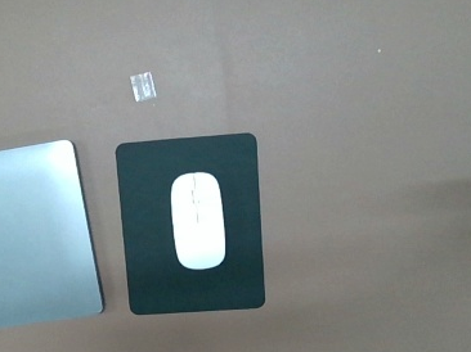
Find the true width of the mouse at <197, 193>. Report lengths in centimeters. approximately 5.8cm
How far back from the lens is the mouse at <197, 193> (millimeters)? approximately 578mm
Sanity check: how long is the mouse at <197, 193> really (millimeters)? approximately 115mm
